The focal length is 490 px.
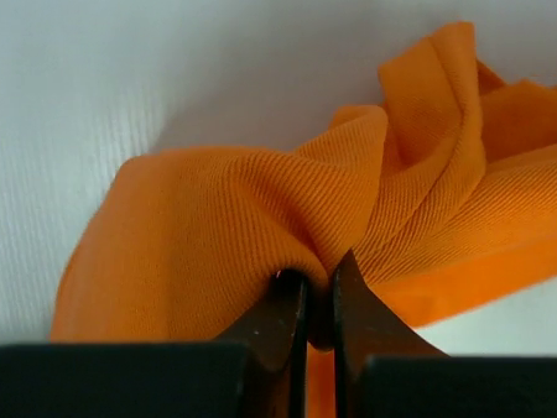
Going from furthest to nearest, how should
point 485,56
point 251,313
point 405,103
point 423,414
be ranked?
point 485,56, point 405,103, point 251,313, point 423,414

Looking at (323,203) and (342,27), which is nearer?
(323,203)

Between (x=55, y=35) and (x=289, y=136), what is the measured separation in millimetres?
135

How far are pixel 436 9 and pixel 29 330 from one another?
311 mm

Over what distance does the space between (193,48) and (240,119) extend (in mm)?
46

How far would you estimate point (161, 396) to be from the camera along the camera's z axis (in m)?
0.033

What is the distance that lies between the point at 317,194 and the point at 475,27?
0.737ft

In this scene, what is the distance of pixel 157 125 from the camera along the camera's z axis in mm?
281

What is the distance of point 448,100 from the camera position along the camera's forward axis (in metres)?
0.230

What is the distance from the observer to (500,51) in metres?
0.292

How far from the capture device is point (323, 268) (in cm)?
12.0

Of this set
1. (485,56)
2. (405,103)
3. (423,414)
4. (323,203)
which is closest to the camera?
(423,414)

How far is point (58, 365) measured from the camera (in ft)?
0.117

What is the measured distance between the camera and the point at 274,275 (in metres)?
0.117

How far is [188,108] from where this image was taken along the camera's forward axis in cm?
28.0

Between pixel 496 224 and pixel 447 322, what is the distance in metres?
0.182

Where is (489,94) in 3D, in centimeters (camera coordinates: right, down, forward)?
(12.9, -7.0, 28.4)

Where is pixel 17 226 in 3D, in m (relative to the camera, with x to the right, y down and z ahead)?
(-0.146, 0.010, 0.287)

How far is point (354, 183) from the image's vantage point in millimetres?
130

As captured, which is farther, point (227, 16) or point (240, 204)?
point (227, 16)

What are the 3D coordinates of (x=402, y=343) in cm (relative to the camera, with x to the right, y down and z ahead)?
(2.0, 2.2, 7.7)

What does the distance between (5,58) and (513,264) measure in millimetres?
315

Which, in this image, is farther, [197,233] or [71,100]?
[71,100]
